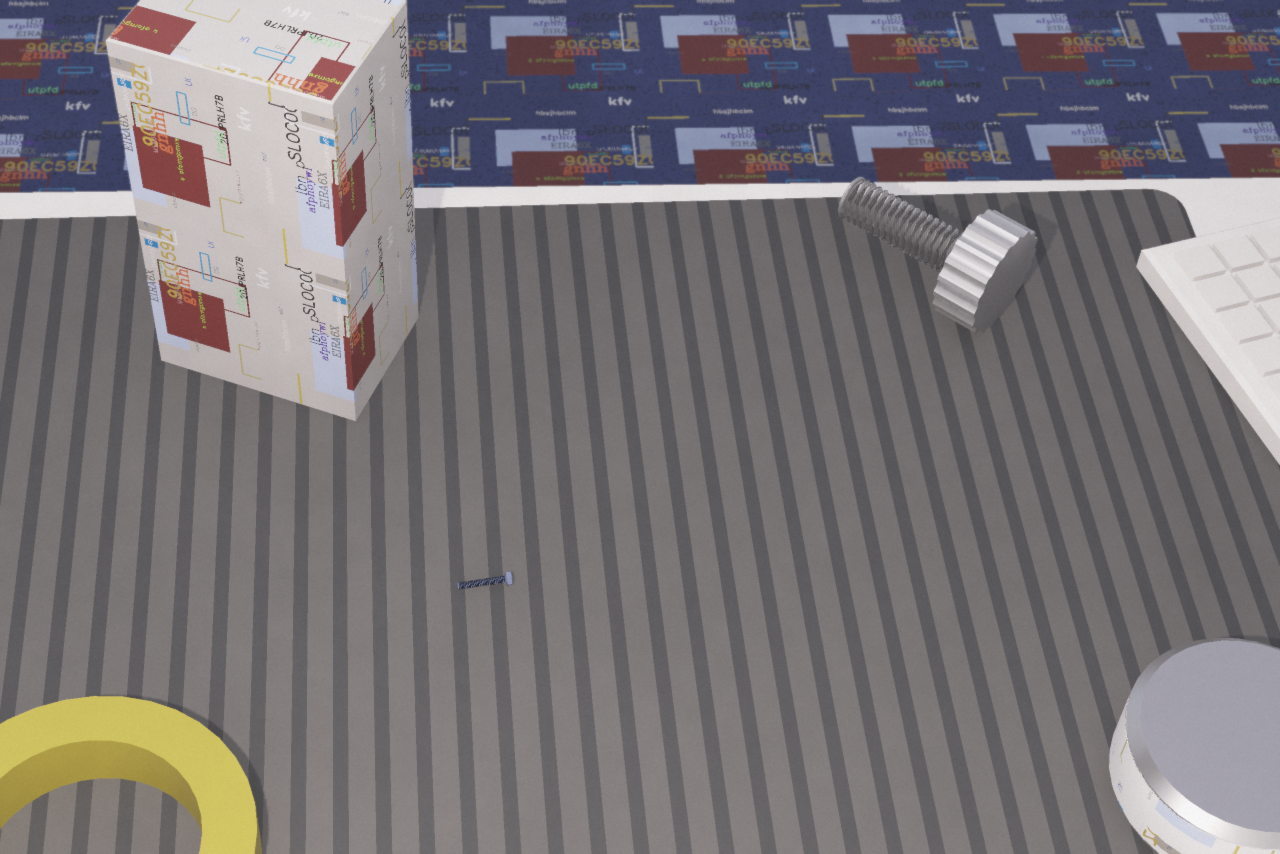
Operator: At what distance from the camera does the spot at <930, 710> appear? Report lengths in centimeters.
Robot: 75.8
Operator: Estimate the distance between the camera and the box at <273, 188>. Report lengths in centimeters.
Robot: 75.1
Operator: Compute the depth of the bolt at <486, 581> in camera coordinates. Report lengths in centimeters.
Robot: 78.2
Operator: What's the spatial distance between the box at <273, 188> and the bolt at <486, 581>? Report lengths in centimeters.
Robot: 16.3
